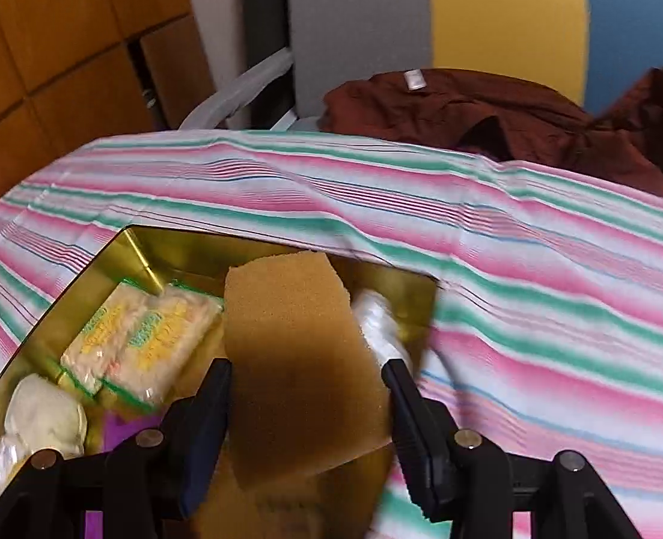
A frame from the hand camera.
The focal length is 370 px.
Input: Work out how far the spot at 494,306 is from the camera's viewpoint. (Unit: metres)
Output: 0.247 metres.
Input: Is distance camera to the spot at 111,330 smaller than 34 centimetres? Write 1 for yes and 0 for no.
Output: 1
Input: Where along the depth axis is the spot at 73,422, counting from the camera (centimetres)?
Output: 18.3 centimetres.
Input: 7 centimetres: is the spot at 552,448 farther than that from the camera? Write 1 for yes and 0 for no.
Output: 1
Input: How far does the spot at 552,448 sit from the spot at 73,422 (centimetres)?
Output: 29.9 centimetres.
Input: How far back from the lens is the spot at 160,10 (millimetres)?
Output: 917 millimetres.
